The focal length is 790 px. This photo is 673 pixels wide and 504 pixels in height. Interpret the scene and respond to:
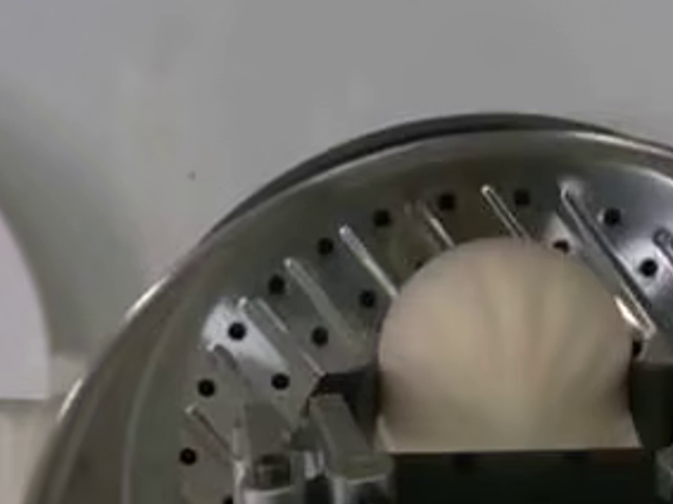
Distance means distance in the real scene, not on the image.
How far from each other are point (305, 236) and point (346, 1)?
0.185m

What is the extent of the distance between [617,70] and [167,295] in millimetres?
281

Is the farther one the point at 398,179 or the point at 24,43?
the point at 24,43

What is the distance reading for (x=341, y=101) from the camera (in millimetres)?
434

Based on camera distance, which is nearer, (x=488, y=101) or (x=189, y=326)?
(x=189, y=326)

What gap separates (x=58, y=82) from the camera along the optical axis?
0.443 m

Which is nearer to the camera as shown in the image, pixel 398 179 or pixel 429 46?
pixel 398 179

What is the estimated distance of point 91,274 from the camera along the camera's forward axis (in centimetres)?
46.3

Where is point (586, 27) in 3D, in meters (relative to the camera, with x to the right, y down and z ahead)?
(0.138, -0.125, 0.414)

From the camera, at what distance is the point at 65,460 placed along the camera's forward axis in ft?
0.822

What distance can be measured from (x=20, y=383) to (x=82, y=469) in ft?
0.679

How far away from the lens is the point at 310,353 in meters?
0.303

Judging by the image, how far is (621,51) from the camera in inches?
16.35

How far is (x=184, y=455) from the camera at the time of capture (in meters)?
0.316

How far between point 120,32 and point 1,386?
0.651 ft

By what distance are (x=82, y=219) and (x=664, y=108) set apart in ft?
1.082

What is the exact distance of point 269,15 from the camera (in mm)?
427

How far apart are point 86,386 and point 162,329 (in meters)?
0.043

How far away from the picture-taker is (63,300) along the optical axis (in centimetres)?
46.7

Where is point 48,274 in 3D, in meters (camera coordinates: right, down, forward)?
(-0.153, 0.012, 0.465)

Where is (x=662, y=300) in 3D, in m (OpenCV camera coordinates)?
(0.127, 0.019, 0.290)
